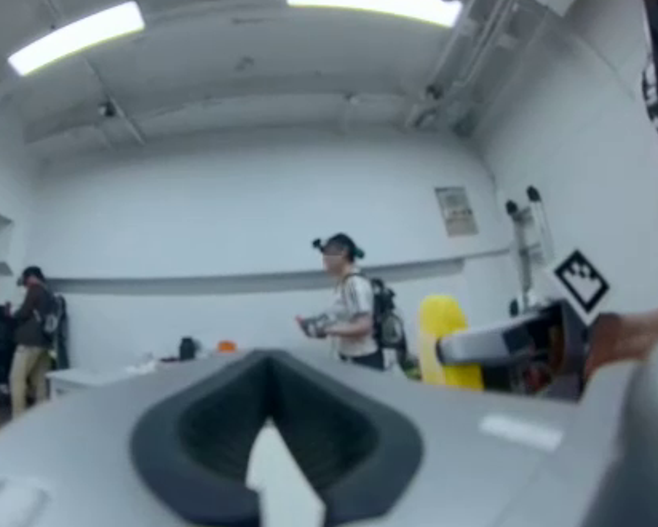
Find the depth of the corn cob near 443,337. Report lengths in m.
0.2 meters
What's the straight distance from the corn cob near 443,337 over to the surface at 272,267?
[A] 1.9 meters
[B] 2.8 meters
[C] 4.1 meters
[D] 6.0 meters
[A]
How far from the surface at 227,222 is the surface at 219,269?
[A] 0.1 meters
[B] 0.4 meters
[C] 0.2 meters
[B]
Does the camera see the surface at 417,82 from a shorter distance than the surface at 205,336?
[A] No
[B] Yes
[A]
For this image, determine the depth of the surface at 219,269.
[A] 4.1 meters
[B] 0.9 meters
[C] 0.4 meters
[D] 1.9 meters
[D]
What distance is the surface at 227,222 from the camera at?
[A] 3.3 meters
[B] 2.0 meters
[B]
Judge whether the surface at 114,160 lies more than 0.9 meters away from the camera.
[A] Yes
[B] No
[A]
